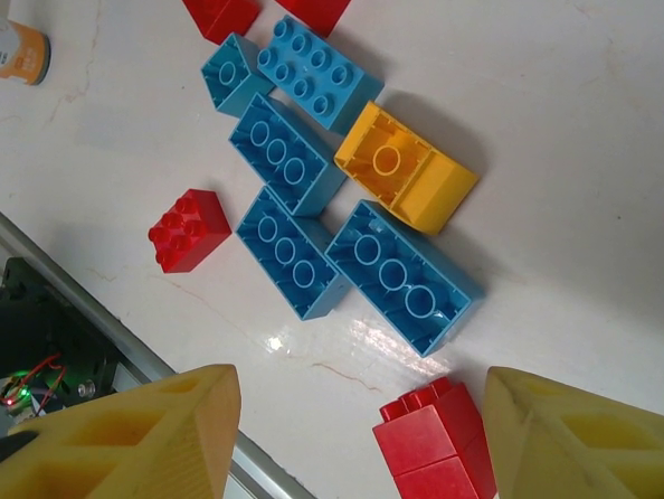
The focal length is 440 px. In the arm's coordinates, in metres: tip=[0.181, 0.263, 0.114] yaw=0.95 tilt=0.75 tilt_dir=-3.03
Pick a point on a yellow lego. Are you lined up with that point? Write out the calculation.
Yellow lego: pixel (408, 175)
Where the gripper would land if lowered vertically: (493, 327)
Error right in the picture ≈ -0.031 m
Error up in the picture ≈ 0.064 m
Picture right, in the arm's axes = (cos(yaw), sin(yaw)) = (cos(0.95), sin(0.95)) = (0.582, 0.813)
Picture up, in the arm's axes = (-sin(yaw), cos(yaw)) = (-0.813, 0.582)
Move = error right · picture right + error up · picture up = -0.031 · (0.582, 0.813) + 0.064 · (-0.813, 0.582) = (-0.070, 0.012) m
Target = tip + move = (0.181, 0.263) + (-0.070, 0.012) = (0.111, 0.275) m
Distance to move = √((-0.070)² + 0.012²) = 0.071 m
Lined up (within 0.02 m)? 0.071 ≥ 0.02, so no
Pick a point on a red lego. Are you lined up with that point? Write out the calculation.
Red lego: pixel (436, 443)
Where the gripper would land if lowered vertically: (493, 327)
Error right in the picture ≈ -0.013 m
Error up in the picture ≈ -0.039 m
Picture right, in the arm's axes = (cos(yaw), sin(yaw)) = (cos(0.95), sin(0.95)) = (0.582, 0.813)
Picture up, in the arm's axes = (-sin(yaw), cos(yaw)) = (-0.813, 0.582)
Move = error right · picture right + error up · picture up = -0.013 · (0.582, 0.813) + (-0.039) · (-0.813, 0.582) = (0.024, -0.033) m
Target = tip + move = (0.181, 0.263) + (0.024, -0.033) = (0.205, 0.230) m
Distance to move = √(0.024² + (-0.033)²) = 0.041 m
Lined up (within 0.02 m)? 0.041 ≥ 0.02, so no
